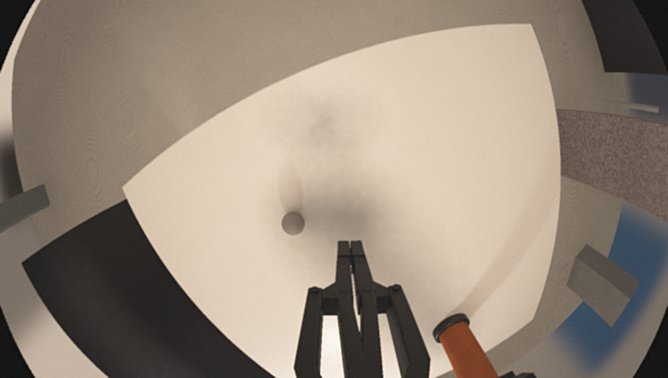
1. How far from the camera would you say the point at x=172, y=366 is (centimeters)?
32.8
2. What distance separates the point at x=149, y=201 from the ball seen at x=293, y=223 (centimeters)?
25.5
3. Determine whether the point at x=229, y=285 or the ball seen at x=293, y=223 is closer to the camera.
ball seen at x=293, y=223
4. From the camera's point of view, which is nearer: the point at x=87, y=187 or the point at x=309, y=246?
point at x=309, y=246
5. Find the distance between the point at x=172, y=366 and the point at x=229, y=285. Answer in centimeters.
39.4
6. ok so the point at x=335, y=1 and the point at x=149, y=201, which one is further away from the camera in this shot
point at x=335, y=1
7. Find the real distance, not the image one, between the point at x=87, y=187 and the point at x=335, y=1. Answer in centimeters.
209.0
